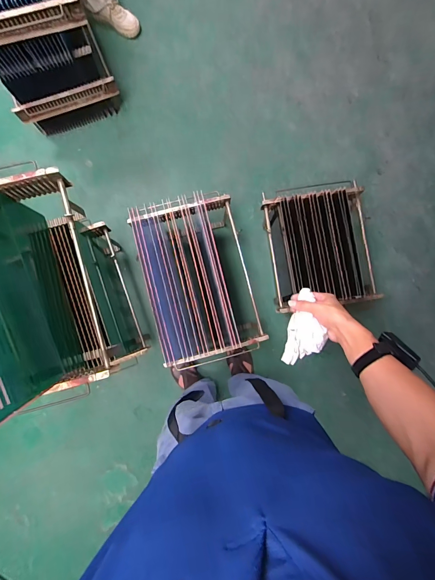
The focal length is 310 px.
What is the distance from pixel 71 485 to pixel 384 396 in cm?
146.9

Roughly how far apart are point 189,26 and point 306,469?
1950 mm

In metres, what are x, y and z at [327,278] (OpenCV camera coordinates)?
(0.397, -0.041, 1.131)

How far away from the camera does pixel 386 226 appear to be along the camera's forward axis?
1.423m

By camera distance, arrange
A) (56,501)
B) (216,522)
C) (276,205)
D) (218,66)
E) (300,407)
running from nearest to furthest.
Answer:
(216,522) < (300,407) < (276,205) < (56,501) < (218,66)

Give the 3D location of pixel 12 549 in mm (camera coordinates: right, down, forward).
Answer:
(-873, 1105, 1333)

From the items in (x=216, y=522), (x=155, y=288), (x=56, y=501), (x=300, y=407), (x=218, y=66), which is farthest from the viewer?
(x=218, y=66)

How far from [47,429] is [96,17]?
187.4cm

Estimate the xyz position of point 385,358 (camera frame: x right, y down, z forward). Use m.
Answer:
(0.265, 0.108, 0.493)

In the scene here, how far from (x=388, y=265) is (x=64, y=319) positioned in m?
1.343

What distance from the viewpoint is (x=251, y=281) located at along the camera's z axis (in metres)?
1.459

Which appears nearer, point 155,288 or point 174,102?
point 155,288

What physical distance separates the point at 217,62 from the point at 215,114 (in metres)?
0.259

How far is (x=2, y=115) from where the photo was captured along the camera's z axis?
1419mm

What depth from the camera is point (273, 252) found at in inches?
50.36

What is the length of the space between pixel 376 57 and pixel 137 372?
1874 millimetres

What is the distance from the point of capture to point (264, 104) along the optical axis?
1.544 metres

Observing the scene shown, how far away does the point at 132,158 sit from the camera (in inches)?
58.19

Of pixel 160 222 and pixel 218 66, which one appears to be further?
pixel 218 66

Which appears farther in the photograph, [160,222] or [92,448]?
[92,448]

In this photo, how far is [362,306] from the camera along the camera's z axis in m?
1.388

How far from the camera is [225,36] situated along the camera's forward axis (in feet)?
5.082

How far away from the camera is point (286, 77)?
4.972 feet
